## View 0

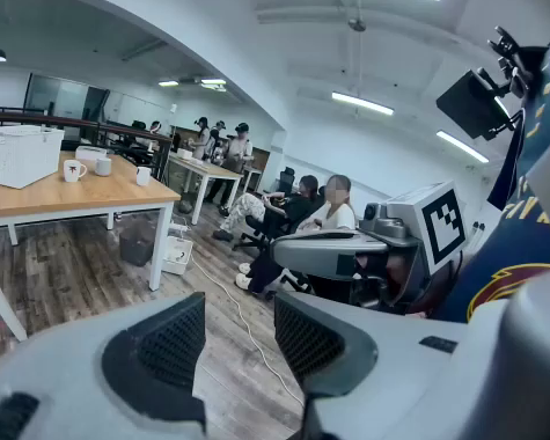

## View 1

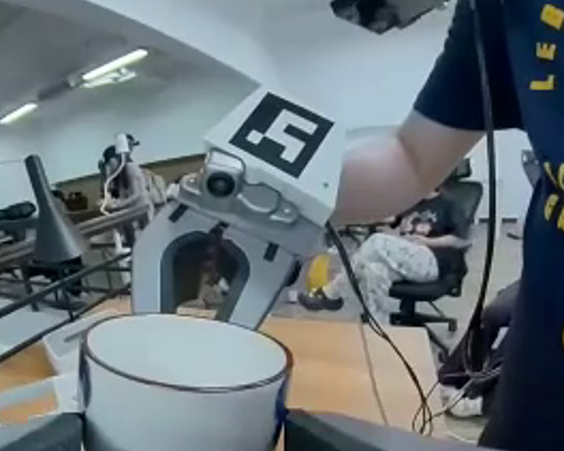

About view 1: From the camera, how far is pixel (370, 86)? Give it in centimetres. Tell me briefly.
The camera sees pixel (370, 86) at a depth of 455cm.
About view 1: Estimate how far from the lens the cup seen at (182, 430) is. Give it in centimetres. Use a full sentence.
From the look of it, the cup seen at (182, 430) is 7cm from the camera.
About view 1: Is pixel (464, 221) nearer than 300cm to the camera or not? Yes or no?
yes
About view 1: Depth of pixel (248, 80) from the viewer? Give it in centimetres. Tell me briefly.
The z-distance from the camera to pixel (248, 80) is 369cm.
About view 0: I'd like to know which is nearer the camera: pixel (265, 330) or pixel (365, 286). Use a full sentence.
Of the two, pixel (265, 330) and pixel (365, 286), the one nearest the camera is pixel (365, 286).
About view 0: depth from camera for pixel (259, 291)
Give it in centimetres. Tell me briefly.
Pixel (259, 291) is at a depth of 147cm.
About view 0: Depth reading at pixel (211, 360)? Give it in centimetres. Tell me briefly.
The camera is separated from pixel (211, 360) by 82cm.
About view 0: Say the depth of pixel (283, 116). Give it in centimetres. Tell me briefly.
Measured from the camera, pixel (283, 116) is 410cm away.
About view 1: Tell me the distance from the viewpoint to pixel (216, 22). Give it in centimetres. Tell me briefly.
The depth of pixel (216, 22) is 288cm.
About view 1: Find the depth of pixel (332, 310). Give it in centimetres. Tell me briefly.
The range from the camera to pixel (332, 310) is 235cm.
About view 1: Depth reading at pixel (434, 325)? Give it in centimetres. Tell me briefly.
The camera sees pixel (434, 325) at a depth of 215cm.
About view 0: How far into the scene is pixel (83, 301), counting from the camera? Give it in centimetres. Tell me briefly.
Pixel (83, 301) appears at a camera distance of 64cm.
